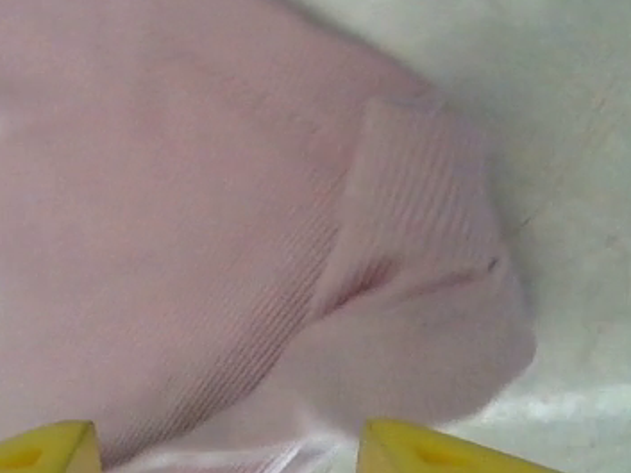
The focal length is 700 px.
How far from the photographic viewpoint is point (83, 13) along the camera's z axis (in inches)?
6.47

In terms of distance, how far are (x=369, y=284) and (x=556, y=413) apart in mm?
50

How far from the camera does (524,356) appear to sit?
15.4 cm

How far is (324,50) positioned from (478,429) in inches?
3.70

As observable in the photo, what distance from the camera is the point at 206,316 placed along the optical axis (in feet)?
0.61

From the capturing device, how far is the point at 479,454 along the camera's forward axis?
3.26 inches

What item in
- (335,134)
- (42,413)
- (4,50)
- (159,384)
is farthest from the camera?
(42,413)

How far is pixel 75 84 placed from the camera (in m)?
0.17

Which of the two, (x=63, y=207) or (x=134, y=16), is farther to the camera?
(x=63, y=207)

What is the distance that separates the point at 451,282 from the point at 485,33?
0.05 meters

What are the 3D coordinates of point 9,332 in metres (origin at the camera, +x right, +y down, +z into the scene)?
(-0.098, 0.031, 0.218)

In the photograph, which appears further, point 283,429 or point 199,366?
point 199,366

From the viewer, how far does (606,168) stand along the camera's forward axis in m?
0.14

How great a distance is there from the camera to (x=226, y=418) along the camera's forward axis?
0.622 feet

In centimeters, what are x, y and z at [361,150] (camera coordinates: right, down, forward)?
(0.9, -1.8, 14.8)

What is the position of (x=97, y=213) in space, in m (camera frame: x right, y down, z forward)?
(-0.060, -0.006, 0.187)

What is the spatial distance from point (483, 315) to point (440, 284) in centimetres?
1.1

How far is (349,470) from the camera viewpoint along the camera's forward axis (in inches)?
7.48

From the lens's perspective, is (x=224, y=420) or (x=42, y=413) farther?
(x=42, y=413)

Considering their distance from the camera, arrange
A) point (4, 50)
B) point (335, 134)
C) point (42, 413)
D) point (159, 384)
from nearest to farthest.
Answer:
1. point (335, 134)
2. point (4, 50)
3. point (159, 384)
4. point (42, 413)

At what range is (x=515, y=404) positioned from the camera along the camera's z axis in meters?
0.17

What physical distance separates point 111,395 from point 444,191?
0.407 ft

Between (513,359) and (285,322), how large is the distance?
54 mm
